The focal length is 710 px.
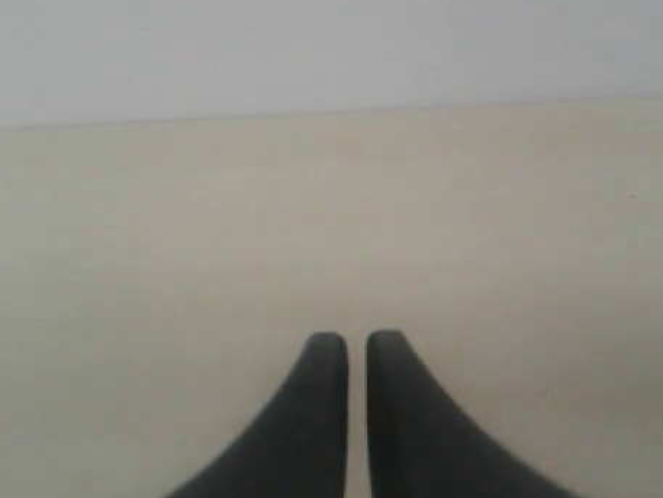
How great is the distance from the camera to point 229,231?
0.520 meters

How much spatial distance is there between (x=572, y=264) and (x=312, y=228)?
0.180 meters

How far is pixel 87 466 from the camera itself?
35.1cm

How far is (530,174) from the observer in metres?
0.550

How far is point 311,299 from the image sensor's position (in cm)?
44.4

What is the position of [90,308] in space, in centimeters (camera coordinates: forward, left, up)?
(45.7, 15.0, -3.7)

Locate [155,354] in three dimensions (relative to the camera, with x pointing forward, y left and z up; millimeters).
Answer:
(414, 99, -60)

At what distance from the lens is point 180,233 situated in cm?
52.4

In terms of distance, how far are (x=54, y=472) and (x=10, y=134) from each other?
1.490 feet

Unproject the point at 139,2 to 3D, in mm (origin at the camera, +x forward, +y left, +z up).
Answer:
(625, 167, 216)

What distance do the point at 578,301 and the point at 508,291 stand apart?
0.040m

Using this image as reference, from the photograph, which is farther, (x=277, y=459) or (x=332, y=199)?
(x=332, y=199)

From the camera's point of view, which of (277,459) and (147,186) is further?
(147,186)

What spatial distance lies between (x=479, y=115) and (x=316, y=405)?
0.600 meters

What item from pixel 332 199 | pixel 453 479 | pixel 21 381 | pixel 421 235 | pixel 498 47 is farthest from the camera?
pixel 498 47

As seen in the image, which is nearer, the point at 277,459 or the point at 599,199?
the point at 277,459

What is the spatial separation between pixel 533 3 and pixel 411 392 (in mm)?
581

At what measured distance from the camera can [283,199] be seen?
1.818 feet

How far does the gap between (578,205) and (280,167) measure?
9.51 inches

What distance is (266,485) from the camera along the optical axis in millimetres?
71

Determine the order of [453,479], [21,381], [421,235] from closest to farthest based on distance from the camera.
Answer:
[453,479] < [21,381] < [421,235]

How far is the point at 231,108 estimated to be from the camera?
2.240ft

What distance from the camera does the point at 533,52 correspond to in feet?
2.065
